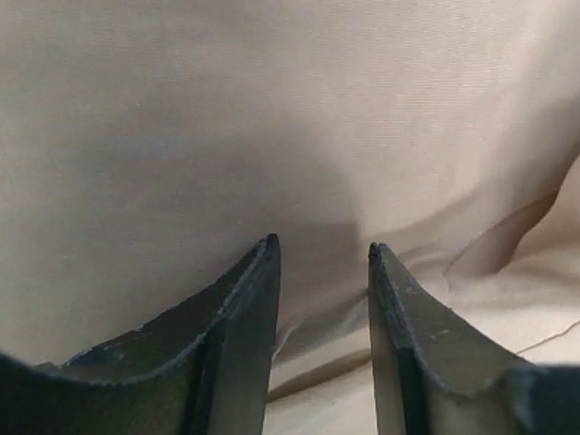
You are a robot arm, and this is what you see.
Give me the depth of the spot at pixel (6, 291). Use inches.
4.8 inches
I want to know how far the spot at pixel (475, 75) is from the camera. Use inches.
6.6 inches
Range to the spot at pixel (402, 139), in inches?
6.2 inches
Is the gap between the camera and the spot at pixel (516, 208) smaller than 10 inches?
yes
Tell me the distance from the viewpoint to the spot at pixel (260, 3). Use inches.
5.1 inches
Give me the depth of the spot at pixel (110, 370). Use inches.
2.7 inches
